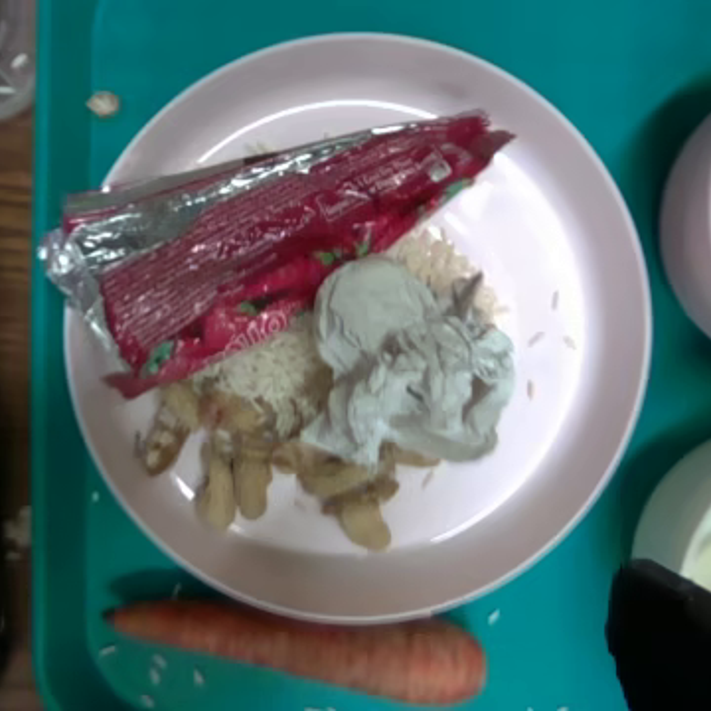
> If the crumpled grey tissue at 413,376 were shoved straight toward the red foil wrapper at 263,236, which way would it slide in the camera's view, left or right?
Left.
> Seen from the camera, which direction should I sweep my arm to get from the crumpled grey tissue at 413,376 over to the red foil wrapper at 263,236: left or right?
Left.
